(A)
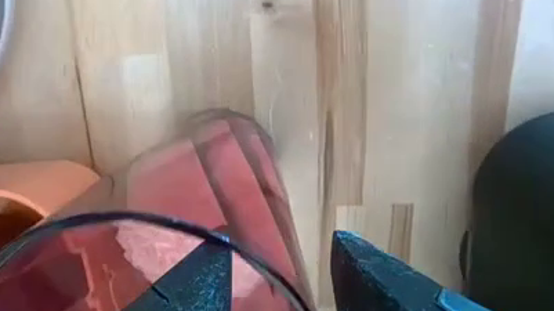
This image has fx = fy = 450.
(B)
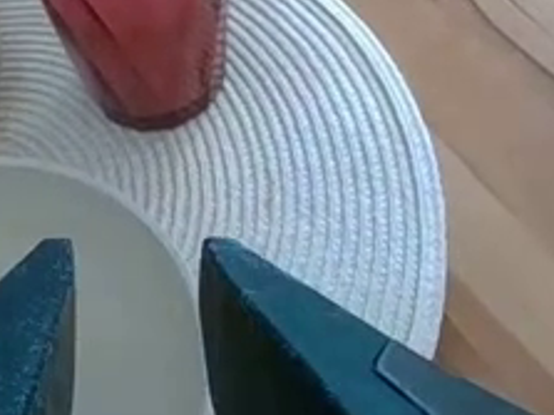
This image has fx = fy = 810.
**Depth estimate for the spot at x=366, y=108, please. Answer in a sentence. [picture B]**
Measured from the camera, the spot at x=366, y=108 is 35.5 centimetres away.

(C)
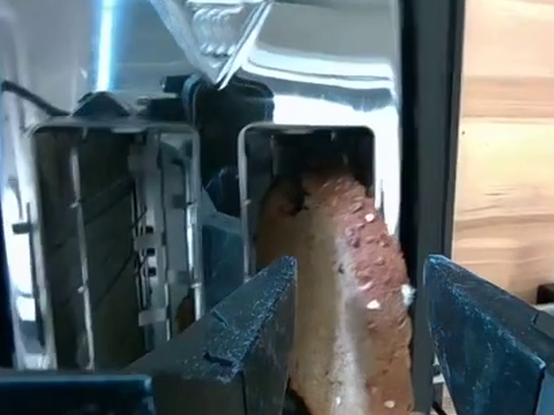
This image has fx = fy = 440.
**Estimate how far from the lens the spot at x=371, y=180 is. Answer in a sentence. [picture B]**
Looking through the camera, the spot at x=371, y=180 is about 33.9 centimetres away.

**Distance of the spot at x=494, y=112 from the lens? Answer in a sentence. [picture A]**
Looking through the camera, the spot at x=494, y=112 is about 23.9 centimetres away.

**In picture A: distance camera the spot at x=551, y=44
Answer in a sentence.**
Along the camera's viewing axis, the spot at x=551, y=44 is 22.9 centimetres out.

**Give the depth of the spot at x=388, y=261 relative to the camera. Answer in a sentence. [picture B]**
The spot at x=388, y=261 is at a depth of 32.2 centimetres.

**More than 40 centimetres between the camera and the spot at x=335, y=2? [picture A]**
no

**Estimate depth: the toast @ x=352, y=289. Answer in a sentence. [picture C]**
Measured from the camera, the toast @ x=352, y=289 is 10.8 centimetres away.

